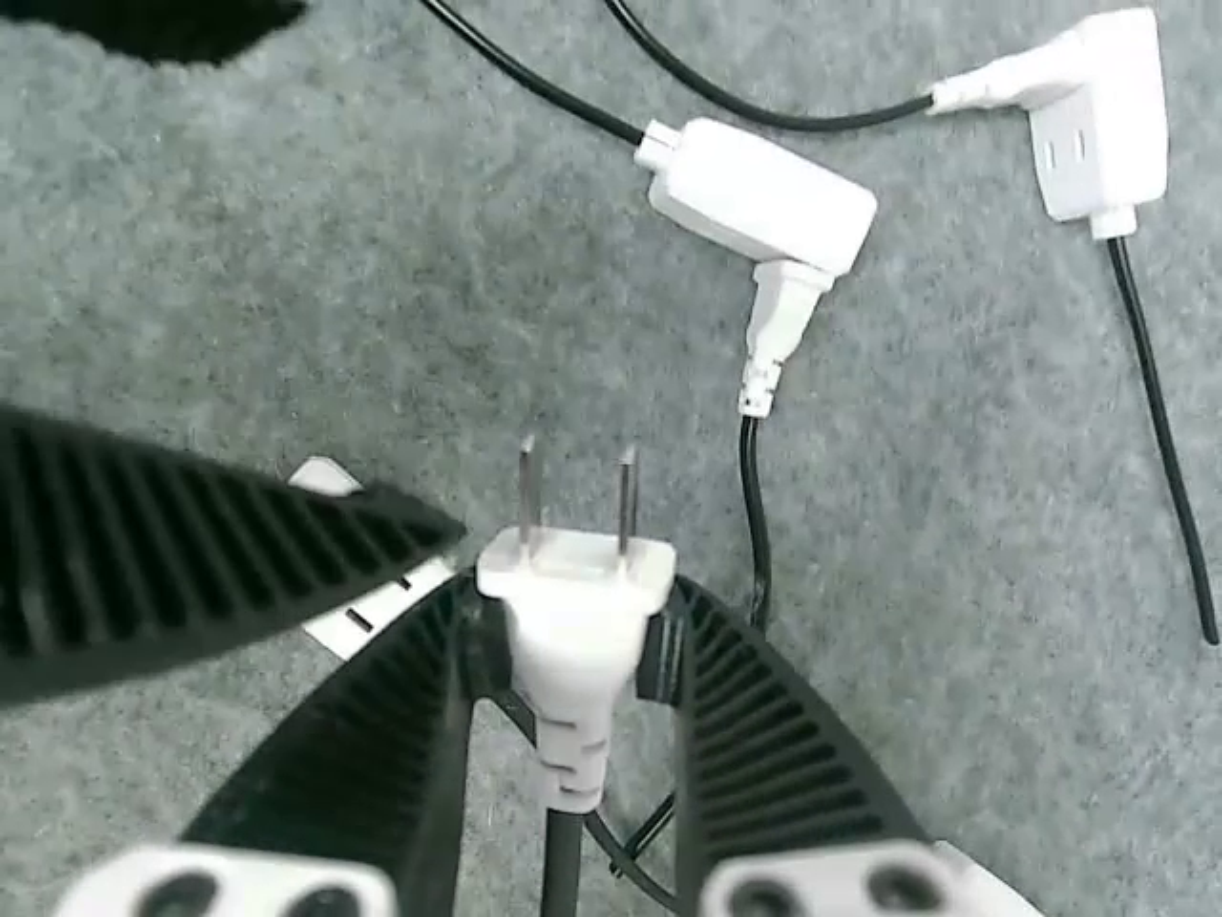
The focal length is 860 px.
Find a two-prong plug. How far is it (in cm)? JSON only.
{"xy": [575, 583], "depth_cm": 12.2}
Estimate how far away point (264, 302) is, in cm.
19.9
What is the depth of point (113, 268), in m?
0.19
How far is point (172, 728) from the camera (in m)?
0.20
